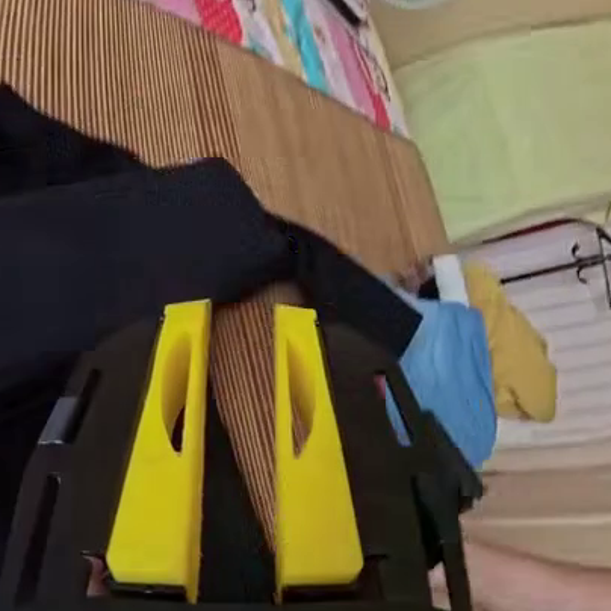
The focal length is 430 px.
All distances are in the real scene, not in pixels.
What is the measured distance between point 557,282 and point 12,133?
246.9cm

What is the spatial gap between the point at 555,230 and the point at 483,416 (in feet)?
5.884

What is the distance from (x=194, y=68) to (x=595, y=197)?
1.959 meters

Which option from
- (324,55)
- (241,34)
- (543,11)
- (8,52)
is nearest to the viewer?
(8,52)

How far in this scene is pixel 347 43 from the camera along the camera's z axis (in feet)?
3.753

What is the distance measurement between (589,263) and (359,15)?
170.2 centimetres

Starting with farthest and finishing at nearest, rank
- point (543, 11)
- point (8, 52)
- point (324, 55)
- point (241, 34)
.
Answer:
point (543, 11) > point (324, 55) > point (241, 34) > point (8, 52)

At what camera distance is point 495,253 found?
2.225 m

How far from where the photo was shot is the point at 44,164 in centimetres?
34.4

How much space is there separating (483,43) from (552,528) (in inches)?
90.62

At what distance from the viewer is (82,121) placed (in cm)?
40.7

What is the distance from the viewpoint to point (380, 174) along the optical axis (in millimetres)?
1052

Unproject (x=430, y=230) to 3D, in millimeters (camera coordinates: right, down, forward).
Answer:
(372, -220, 1236)

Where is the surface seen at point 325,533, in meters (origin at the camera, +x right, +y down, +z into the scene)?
(0.004, 0.039, 0.068)

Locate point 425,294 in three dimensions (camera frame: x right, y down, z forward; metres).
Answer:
(0.256, -0.025, 0.892)

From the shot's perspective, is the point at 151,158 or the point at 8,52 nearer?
the point at 8,52

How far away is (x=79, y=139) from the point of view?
1.254 ft

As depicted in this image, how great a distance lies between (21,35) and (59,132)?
0.485 feet

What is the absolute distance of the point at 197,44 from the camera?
603 millimetres

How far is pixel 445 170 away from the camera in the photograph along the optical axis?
204.8 cm

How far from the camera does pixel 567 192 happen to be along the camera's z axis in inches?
70.94

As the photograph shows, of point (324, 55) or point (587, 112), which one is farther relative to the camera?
point (587, 112)

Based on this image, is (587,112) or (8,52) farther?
(587,112)
